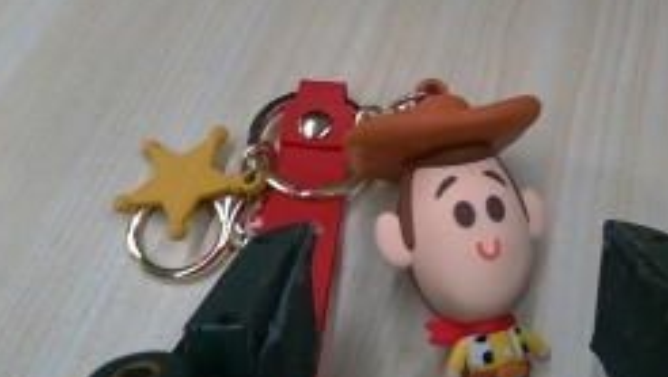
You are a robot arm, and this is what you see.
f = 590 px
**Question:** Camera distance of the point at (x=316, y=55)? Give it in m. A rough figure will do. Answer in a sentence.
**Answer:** From where the picture was taken, the point at (x=316, y=55) is about 0.16 m away.

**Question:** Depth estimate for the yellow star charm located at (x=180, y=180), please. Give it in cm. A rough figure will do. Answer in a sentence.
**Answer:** The depth of the yellow star charm located at (x=180, y=180) is 14 cm.

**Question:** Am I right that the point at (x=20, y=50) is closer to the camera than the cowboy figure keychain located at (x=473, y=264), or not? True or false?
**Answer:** False.

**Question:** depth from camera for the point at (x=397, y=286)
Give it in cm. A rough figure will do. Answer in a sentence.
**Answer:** Measured from the camera, the point at (x=397, y=286) is 13 cm away.

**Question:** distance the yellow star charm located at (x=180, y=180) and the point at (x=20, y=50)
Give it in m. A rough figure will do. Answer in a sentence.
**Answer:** Going straight from the yellow star charm located at (x=180, y=180) to the point at (x=20, y=50) covers 0.06 m.

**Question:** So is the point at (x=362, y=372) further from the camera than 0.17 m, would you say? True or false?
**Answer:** False.

